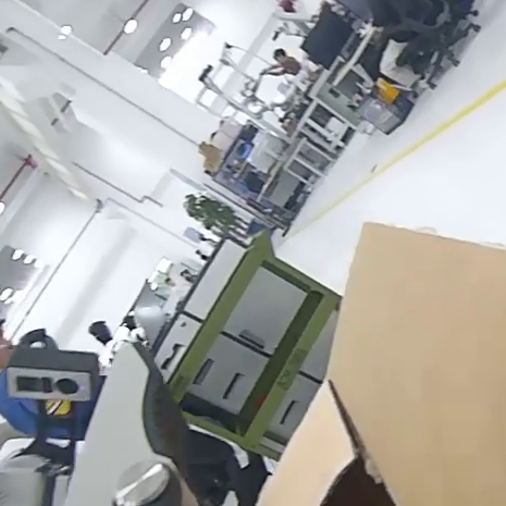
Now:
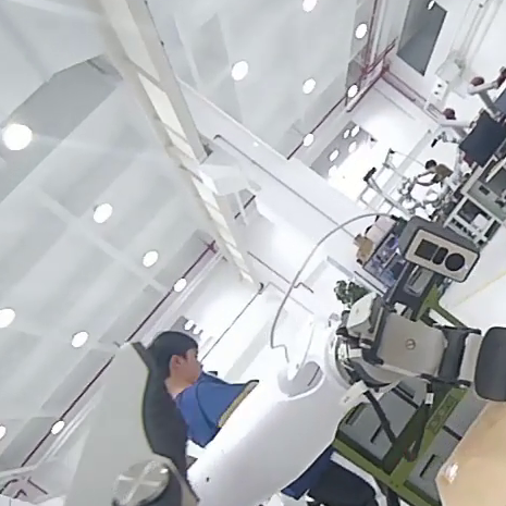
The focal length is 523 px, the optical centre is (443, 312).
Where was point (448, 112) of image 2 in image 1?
[288, 1]
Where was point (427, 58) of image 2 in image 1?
out of view
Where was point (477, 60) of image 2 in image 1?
out of view
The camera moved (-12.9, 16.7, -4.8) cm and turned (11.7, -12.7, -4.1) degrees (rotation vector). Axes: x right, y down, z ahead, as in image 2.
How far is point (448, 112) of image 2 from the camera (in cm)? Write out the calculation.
Same point in image 1: (288, 1)
Lens distortion: too large to triangulate
Depth ≈ 580.0 cm
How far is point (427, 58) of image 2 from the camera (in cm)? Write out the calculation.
Same point in image 1: out of view, so can't triangulate
Depth ≈ 601.4 cm
